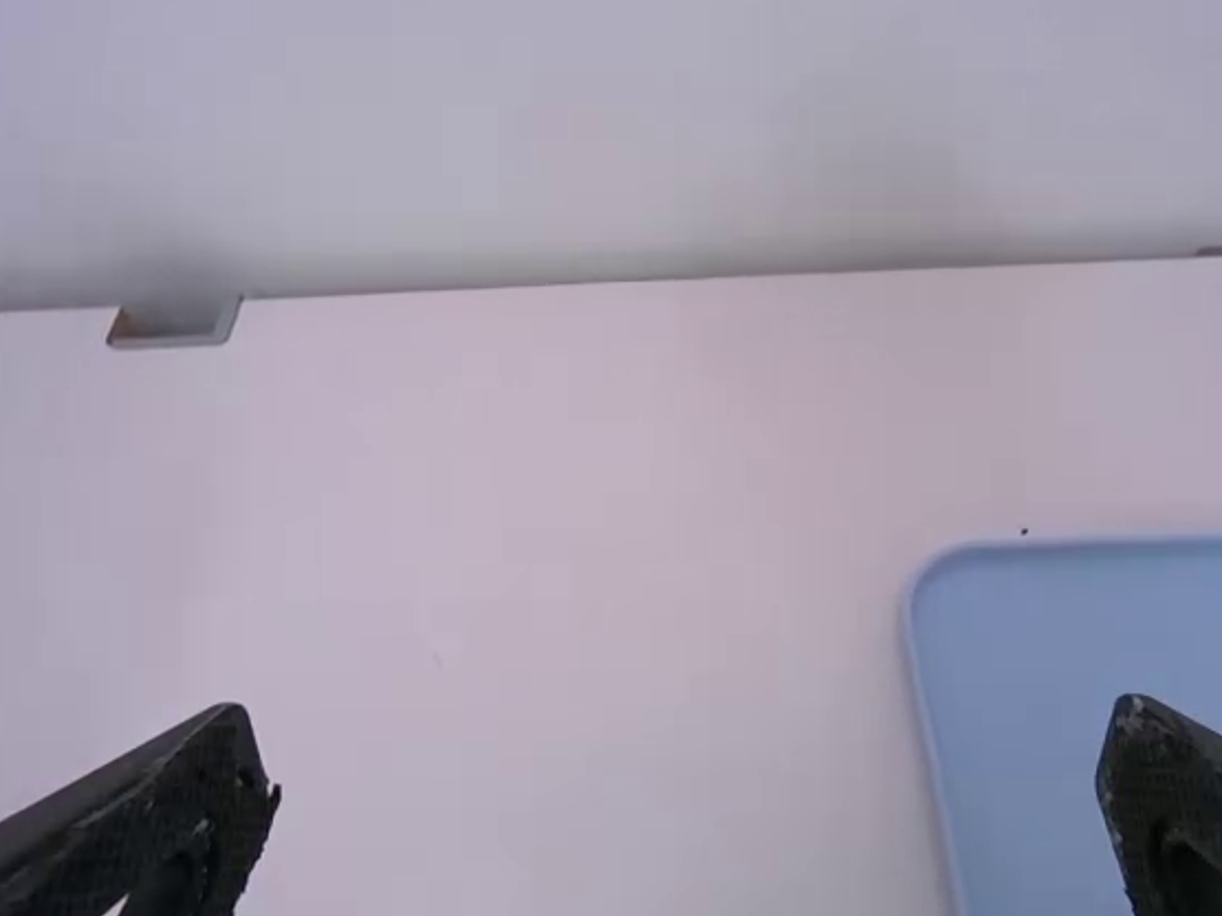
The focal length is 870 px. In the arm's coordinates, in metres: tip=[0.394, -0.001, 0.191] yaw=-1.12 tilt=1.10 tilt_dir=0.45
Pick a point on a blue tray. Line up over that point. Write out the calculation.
Blue tray: pixel (1093, 666)
Going straight down, the gripper lands: below the picture
Gap right in the picture ~ 0.154 m
Gap up in the picture ~ 0.098 m
Picture right, in the arm's axes = (cos(yaw), sin(yaw)) = (cos(-1.12), sin(-1.12)) = (0.436, -0.900)
Picture up, in the arm's axes = (-sin(yaw), cos(yaw)) = (0.900, 0.436)
Move = gap right * picture right + gap up * picture up = 0.154 * (0.436, -0.900) + 0.098 * (0.900, 0.436) = (0.155, -0.096) m
Target = tip + move = (0.394, -0.001) + (0.155, -0.096) = (0.549, -0.097) m
Length of the move = sqrt(0.155**2 + (-0.096)**2) = 0.182 m
Lined up before moving (within 0.02 m)? 0.182 >= 0.02, so no
